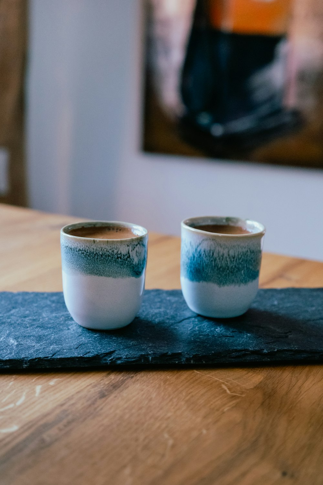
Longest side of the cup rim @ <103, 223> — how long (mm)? 76
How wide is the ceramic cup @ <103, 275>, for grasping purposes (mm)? 66
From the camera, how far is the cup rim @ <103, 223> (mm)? 625
